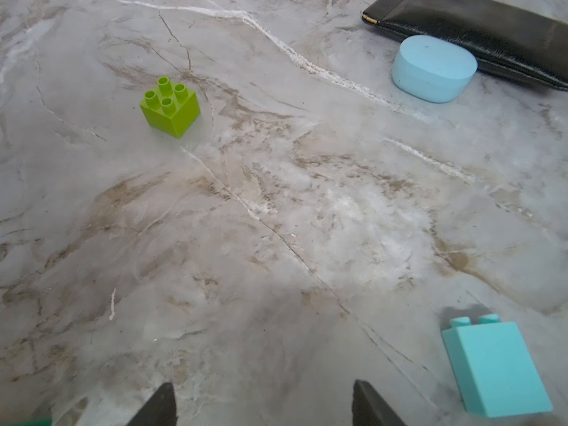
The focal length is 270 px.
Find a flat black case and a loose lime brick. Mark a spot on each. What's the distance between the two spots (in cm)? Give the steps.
Flat black case: pixel (483, 41), depth ≈ 21.9 cm
Loose lime brick: pixel (170, 107), depth ≈ 20.2 cm
Gap across the image ≈ 25.2 cm
Depth gap = 21.9 − 20.2 = 1.7 cm
Straight-line distance = √(gap across the image² + depth gap²) = √(25.2² + 1.7²) = 25.3 cm
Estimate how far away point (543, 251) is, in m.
0.17
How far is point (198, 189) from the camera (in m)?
0.20
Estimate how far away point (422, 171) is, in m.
0.20
